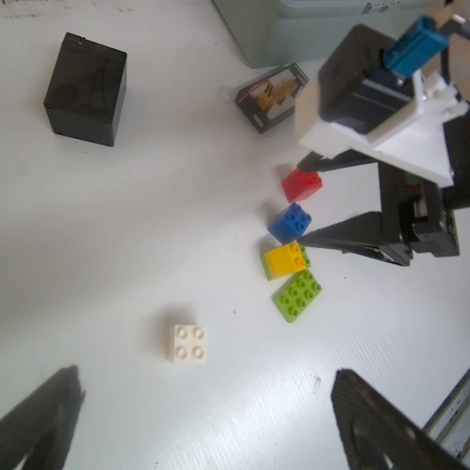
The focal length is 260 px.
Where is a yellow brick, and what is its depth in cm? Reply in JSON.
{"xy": [284, 260], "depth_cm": 30.7}
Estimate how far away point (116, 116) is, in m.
0.298
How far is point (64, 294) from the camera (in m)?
0.259
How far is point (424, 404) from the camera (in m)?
0.335
